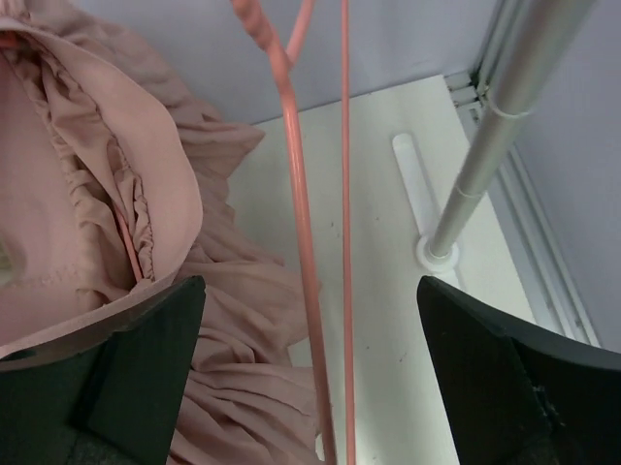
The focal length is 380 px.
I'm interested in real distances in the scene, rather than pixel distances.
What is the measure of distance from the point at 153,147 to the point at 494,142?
197 millimetres

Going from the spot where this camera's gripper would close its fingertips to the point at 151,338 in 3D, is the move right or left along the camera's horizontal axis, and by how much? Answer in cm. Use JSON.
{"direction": "left", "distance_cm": 4.2}

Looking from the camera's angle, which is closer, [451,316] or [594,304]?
[451,316]

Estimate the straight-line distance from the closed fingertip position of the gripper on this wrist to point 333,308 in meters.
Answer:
0.380

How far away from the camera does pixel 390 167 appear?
56.3 centimetres

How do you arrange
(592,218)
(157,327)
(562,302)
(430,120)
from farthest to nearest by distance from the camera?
(430,120)
(562,302)
(592,218)
(157,327)

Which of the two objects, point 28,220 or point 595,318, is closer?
point 28,220

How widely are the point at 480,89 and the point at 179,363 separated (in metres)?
0.633

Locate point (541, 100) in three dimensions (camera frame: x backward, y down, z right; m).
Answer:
(-0.487, -0.177, 0.295)

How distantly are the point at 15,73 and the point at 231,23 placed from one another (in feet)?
0.929

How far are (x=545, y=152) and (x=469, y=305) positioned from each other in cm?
49.0

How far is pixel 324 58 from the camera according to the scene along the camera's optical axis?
0.519 m

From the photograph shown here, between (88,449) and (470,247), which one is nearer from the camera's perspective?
(88,449)

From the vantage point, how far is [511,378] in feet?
0.264

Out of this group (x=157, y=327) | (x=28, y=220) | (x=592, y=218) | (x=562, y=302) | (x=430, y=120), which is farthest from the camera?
(x=430, y=120)

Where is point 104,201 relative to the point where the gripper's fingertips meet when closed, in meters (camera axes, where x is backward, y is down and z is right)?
(-0.078, -0.040, -0.125)

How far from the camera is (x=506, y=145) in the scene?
20.6cm

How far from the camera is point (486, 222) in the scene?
51.9cm

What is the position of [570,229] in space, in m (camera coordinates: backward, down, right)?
(-0.484, -0.010, 0.329)

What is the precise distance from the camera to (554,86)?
45.3cm

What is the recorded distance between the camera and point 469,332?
0.102 m

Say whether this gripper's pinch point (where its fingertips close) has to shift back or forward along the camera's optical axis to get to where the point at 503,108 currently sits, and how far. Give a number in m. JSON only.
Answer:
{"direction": "forward", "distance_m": 0.026}

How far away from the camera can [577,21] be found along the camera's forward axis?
0.424 ft

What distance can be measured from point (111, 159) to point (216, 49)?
29.6 centimetres

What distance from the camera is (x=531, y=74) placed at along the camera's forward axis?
151 millimetres

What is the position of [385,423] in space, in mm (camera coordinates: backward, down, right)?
(-470, 233, 89)

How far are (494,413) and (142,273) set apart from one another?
0.640ft
